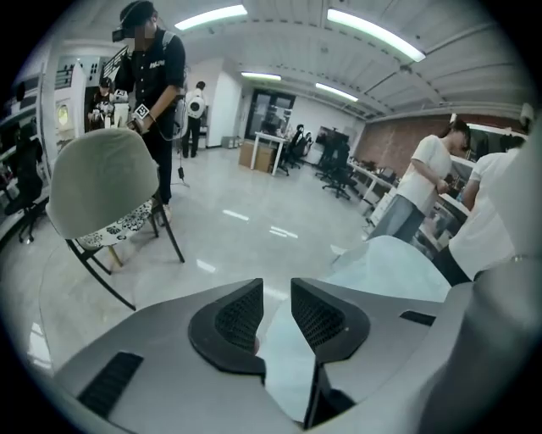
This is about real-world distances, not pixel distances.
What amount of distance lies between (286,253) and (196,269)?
68.3 cm

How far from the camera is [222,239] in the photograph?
970 mm

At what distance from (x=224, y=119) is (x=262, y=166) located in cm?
266.3

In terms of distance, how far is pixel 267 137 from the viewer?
2.192 m

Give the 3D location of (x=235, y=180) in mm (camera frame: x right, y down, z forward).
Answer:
(-614, -546, 1943)

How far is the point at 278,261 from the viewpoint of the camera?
938 mm

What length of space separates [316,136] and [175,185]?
180.92 inches

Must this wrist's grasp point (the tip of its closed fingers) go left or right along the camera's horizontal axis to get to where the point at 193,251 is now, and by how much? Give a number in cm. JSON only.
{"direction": "left", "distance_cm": 58.5}

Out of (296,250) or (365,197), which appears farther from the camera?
(365,197)

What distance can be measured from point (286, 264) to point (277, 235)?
0.313 meters

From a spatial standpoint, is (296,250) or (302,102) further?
(302,102)

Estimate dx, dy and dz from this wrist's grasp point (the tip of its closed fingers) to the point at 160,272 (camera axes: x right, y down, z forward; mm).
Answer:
(-715, 301, 489)

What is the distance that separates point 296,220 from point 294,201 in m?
0.492

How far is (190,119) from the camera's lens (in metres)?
2.038

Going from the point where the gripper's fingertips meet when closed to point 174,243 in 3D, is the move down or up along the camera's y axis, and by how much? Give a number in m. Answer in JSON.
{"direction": "down", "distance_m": 0.114}

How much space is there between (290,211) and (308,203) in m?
0.480

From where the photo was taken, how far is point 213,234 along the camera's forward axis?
3.233 feet

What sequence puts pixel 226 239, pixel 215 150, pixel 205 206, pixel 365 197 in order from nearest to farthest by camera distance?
pixel 226 239
pixel 205 206
pixel 365 197
pixel 215 150

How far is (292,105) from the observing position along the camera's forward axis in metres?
3.715

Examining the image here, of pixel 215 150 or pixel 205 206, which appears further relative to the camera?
pixel 215 150

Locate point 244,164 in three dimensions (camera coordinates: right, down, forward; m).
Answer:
(-0.665, -1.127, 2.655)

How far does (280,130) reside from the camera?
3084mm

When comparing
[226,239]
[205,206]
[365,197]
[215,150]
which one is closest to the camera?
[226,239]

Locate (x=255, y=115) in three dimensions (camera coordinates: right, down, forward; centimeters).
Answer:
(-73.4, -378.3, 411.2)

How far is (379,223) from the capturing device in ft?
2.930

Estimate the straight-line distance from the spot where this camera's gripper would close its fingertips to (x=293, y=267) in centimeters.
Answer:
89.3

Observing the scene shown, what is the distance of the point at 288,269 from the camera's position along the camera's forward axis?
90.2cm
